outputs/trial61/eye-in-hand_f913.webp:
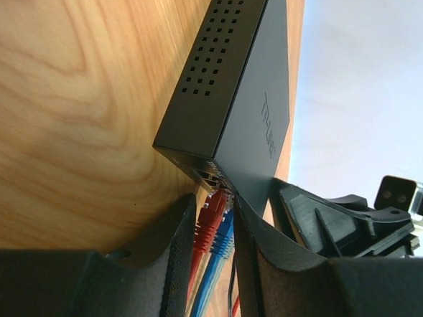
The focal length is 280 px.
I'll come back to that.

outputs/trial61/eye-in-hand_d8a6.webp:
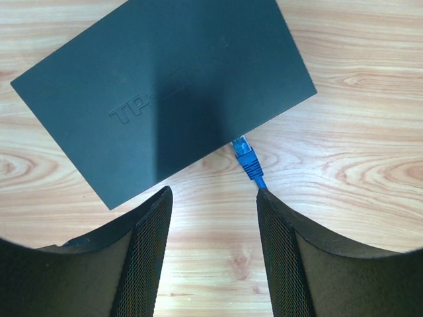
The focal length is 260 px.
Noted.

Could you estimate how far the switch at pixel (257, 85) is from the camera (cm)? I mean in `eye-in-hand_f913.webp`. That's 13.0 cm.
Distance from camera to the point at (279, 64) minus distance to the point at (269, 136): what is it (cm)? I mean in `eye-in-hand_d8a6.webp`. Estimated -4.0 cm.
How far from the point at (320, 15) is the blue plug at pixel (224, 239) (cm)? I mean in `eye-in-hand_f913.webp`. Best guess: 32.7 cm.
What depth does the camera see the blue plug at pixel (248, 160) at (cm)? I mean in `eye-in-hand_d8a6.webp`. 17.9 cm.
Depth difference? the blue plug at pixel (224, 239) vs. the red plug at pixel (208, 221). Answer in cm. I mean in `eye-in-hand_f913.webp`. That's about 3.5 cm.
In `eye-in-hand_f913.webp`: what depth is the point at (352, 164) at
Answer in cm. 55.8 cm from the camera.
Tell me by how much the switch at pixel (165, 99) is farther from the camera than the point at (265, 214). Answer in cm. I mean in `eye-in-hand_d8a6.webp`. Estimated 2.8 cm.
